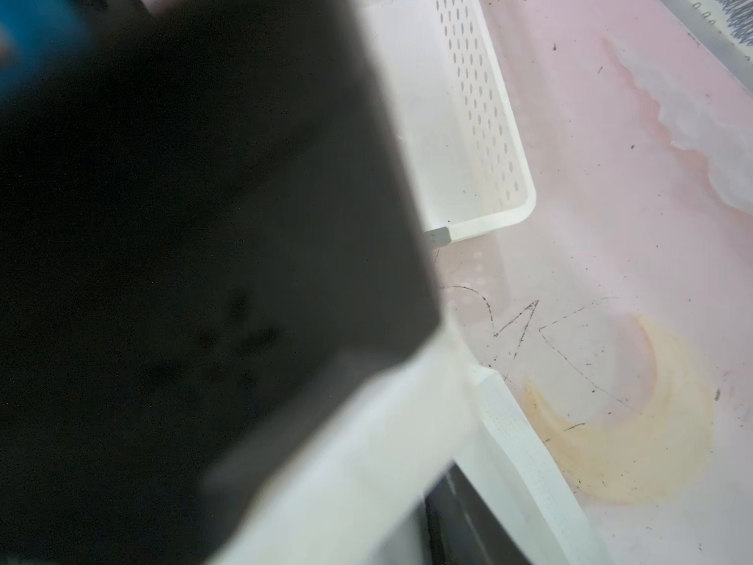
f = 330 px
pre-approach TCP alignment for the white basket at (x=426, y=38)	right 0.080 m and up 0.146 m
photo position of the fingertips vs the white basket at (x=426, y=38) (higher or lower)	lower
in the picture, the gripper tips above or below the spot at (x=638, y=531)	above
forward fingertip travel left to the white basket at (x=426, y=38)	0.357 m
